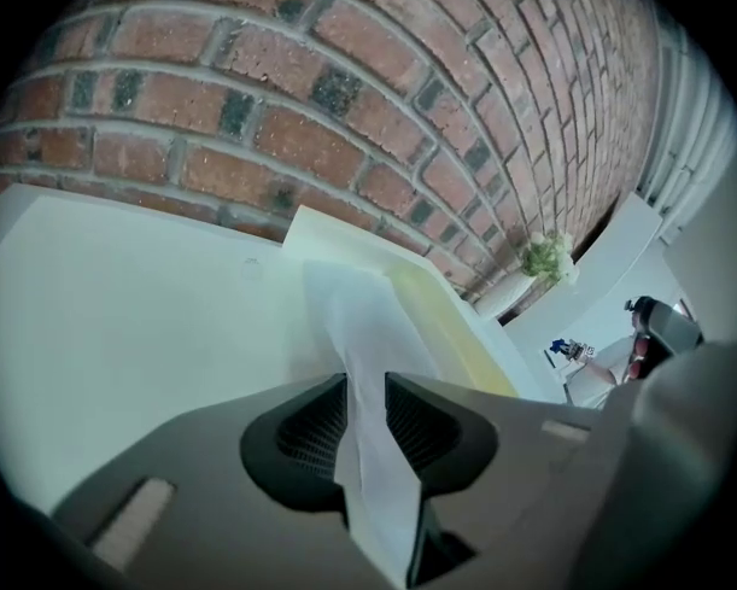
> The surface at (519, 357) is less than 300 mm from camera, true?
No.
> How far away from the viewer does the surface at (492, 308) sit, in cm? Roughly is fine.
I'd say 47 cm.
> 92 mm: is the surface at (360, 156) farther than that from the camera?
Yes.
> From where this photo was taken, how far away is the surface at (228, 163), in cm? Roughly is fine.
It's roughly 12 cm from the lens.
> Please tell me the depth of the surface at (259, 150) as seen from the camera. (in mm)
Depth: 125 mm.
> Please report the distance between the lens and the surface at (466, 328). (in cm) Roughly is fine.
About 22 cm from the camera.
